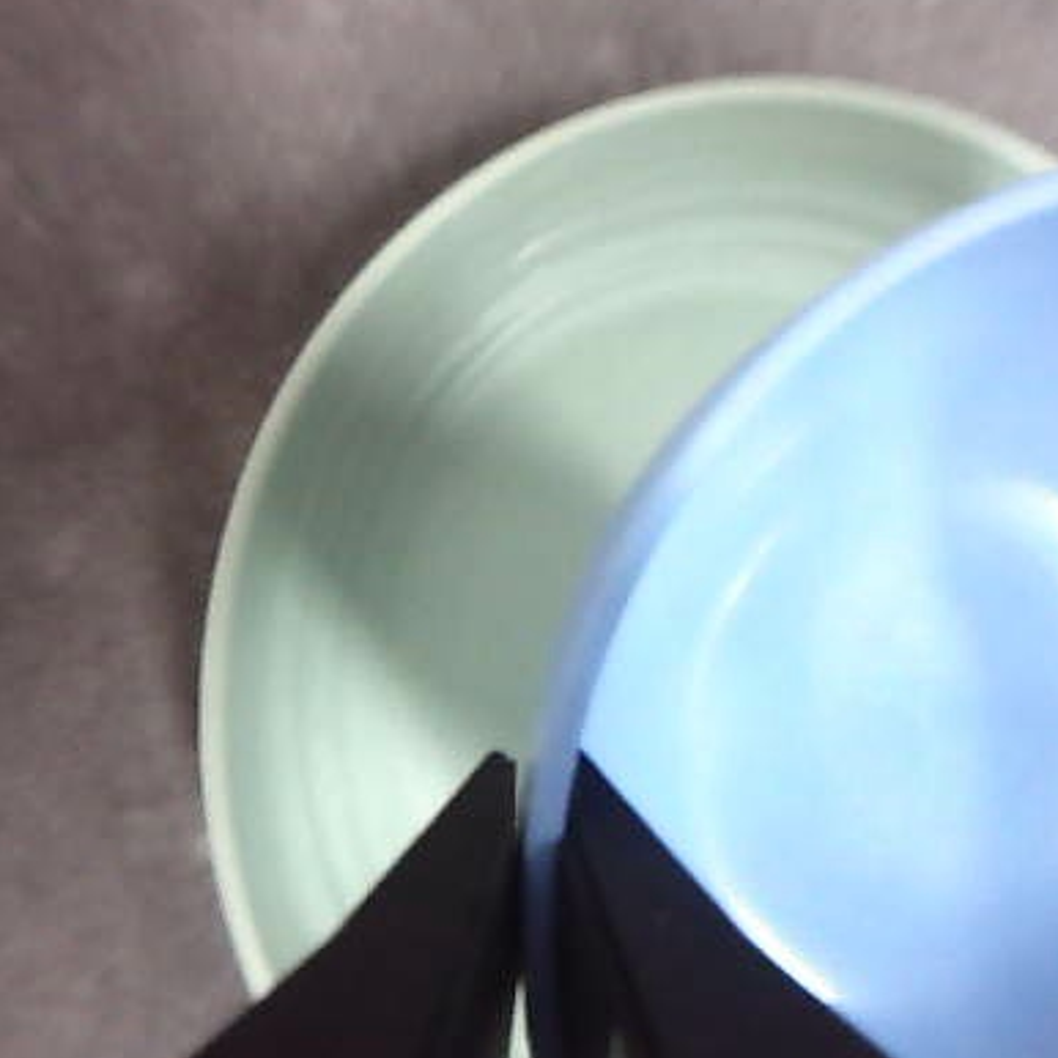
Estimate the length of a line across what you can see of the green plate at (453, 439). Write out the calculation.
Physical size: about 15.0 cm
Opposite edges: (204, 786), (823, 83)
Size in pixels = sqrt((823 - 204)^2 + (786 - 83)^2) = 937 px
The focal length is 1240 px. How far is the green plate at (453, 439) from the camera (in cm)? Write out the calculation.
Depth = focal length * physical size / size in pixels = 1240 * 15.0 / 937 = 19.9 cm
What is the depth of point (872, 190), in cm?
22.2
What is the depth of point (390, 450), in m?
0.199
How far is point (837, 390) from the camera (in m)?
0.143
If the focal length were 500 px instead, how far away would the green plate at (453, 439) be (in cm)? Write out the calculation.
Depth = focal length * physical size / size in pixels = 500 * 15.0 / 937 = 8.0 cm
